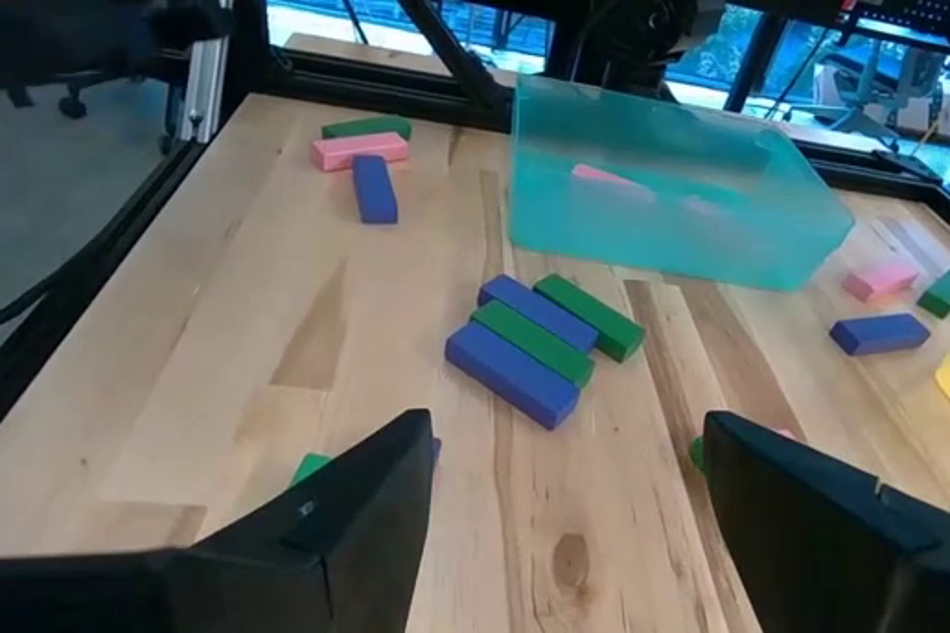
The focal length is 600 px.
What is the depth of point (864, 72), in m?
3.09
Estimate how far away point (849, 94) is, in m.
3.18
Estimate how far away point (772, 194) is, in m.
0.54
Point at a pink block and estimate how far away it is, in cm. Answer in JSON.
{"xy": [334, 149], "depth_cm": 46.7}
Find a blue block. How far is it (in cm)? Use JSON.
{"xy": [525, 383], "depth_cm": 31.7}
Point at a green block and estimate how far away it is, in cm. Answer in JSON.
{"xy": [619, 333], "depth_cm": 36.5}
